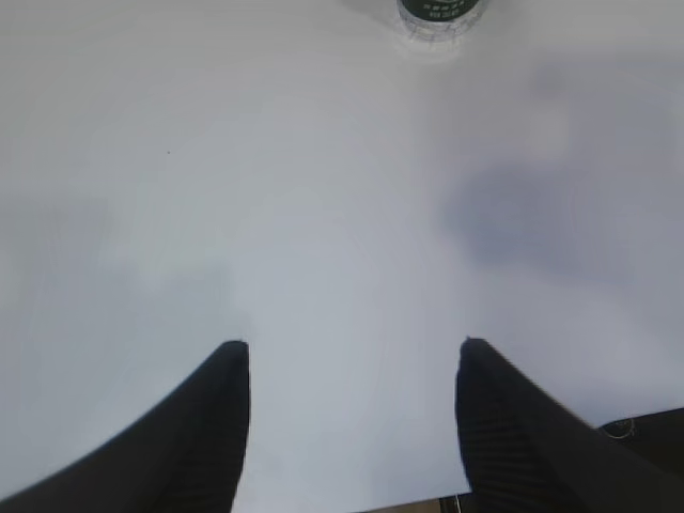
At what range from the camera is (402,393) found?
13.28 inches

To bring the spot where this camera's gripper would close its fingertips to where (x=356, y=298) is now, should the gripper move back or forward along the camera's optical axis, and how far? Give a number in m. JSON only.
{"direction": "forward", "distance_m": 0.233}

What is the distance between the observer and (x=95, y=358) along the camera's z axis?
36.7cm

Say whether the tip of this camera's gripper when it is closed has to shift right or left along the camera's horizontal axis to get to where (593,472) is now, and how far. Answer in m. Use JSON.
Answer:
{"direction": "right", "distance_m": 0.030}

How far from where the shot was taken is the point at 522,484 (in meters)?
0.082

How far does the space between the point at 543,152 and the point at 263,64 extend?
8.40 inches

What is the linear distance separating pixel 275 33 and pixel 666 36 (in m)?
0.278

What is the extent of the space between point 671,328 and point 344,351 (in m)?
0.203

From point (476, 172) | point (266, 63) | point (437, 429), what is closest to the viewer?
point (437, 429)

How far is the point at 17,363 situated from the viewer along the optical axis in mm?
373

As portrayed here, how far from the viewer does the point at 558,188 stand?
35.3 centimetres

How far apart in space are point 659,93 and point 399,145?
17.8 centimetres

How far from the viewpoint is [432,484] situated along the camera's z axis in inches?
12.76

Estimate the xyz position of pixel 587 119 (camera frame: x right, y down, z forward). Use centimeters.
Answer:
(16.7, -8.1, 36.0)

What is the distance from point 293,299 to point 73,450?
0.584 ft

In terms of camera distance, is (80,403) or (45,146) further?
(45,146)

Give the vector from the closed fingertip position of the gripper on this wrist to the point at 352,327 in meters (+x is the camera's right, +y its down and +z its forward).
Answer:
(0.005, 0.028, 0.230)

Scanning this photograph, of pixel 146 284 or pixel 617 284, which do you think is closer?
pixel 617 284

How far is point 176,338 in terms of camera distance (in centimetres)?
36.3

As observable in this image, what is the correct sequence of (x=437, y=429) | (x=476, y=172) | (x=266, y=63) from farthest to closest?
(x=266, y=63)
(x=476, y=172)
(x=437, y=429)

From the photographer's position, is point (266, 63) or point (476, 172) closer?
point (476, 172)

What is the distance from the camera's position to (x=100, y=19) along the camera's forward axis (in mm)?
426

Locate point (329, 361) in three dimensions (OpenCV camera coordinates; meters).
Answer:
(-0.008, 0.081, 0.347)

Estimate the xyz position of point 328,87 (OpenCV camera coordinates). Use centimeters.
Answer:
(-1.0, -11.2, 38.9)

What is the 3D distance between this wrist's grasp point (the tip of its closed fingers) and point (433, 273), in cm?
23.8

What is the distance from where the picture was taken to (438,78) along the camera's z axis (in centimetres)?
38.0

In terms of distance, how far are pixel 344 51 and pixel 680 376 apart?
1.016 feet
